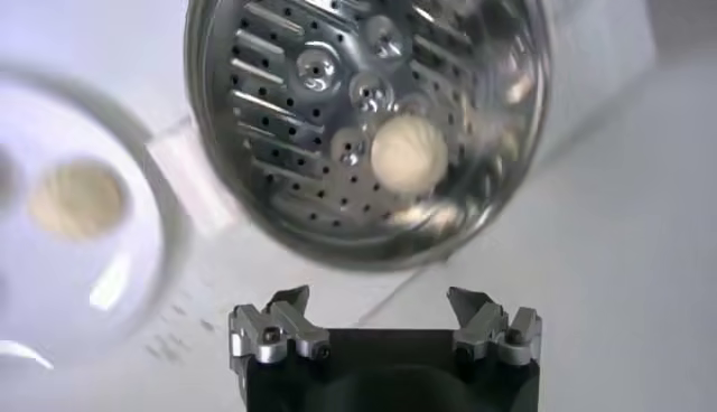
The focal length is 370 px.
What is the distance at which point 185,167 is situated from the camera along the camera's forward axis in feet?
1.445

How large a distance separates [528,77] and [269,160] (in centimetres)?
25.1

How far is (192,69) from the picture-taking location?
9.58 inches

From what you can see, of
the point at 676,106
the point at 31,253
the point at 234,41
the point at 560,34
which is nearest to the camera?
the point at 234,41

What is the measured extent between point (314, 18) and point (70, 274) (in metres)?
0.389

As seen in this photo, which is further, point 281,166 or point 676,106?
point 676,106

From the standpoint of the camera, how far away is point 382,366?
0.141 metres

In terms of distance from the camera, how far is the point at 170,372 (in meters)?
0.469

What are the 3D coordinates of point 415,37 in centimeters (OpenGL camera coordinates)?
(5.2, 17.0, -36.4)

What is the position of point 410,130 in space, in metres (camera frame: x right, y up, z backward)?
(0.044, 0.071, -0.338)

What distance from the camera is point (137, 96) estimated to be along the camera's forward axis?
0.413 m

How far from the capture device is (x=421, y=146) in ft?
1.111

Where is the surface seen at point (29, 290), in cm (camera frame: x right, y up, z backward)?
(-36.8, -9.2, -40.2)

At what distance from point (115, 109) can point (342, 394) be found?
427 mm

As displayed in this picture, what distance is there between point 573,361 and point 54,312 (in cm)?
69.3

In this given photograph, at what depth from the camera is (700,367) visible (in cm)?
62.8

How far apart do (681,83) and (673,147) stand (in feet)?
0.277

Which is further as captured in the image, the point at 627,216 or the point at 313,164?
the point at 627,216

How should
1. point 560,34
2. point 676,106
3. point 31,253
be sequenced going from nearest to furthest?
point 31,253 → point 676,106 → point 560,34

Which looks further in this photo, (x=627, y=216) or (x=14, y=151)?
(x=627, y=216)

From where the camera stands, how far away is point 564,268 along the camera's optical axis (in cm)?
52.3

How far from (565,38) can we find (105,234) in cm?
73.4

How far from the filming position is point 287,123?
33.7 cm
